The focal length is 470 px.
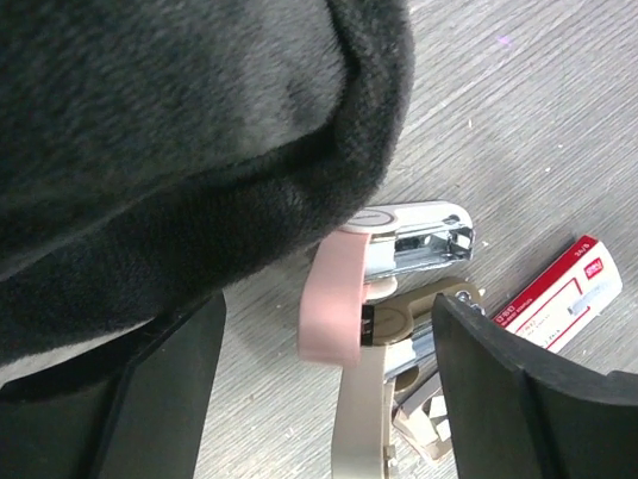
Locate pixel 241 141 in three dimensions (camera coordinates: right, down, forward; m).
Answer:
(-0.013, -0.017, 0.082)

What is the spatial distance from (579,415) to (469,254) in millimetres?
144

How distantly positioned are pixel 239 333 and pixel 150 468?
0.319ft

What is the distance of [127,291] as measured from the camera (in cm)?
11.0

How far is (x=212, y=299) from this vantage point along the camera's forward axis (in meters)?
0.127

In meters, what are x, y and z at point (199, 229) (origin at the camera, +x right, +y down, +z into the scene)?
(-0.028, -0.002, 0.109)

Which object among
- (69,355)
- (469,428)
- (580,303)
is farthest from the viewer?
(580,303)

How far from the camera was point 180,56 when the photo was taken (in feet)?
0.196

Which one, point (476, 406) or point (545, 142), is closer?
point (476, 406)

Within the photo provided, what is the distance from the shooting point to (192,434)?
0.358 ft

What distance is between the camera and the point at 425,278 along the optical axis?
20.5cm

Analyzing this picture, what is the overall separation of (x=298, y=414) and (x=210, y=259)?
0.386ft

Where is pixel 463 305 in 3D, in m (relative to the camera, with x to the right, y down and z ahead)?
(0.039, 0.018, 0.125)

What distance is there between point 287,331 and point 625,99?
0.623ft

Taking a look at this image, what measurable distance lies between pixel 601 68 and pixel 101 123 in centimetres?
22.1

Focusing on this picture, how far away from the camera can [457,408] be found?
0.110 metres

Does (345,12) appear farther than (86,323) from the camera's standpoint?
No

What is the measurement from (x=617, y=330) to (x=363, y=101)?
253 mm

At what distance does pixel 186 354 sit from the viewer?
104mm

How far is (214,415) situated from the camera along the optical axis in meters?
0.188

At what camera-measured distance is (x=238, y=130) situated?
78 millimetres

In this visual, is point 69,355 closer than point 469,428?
No

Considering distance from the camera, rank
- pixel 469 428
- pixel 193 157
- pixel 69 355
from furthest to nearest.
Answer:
pixel 69 355 → pixel 469 428 → pixel 193 157
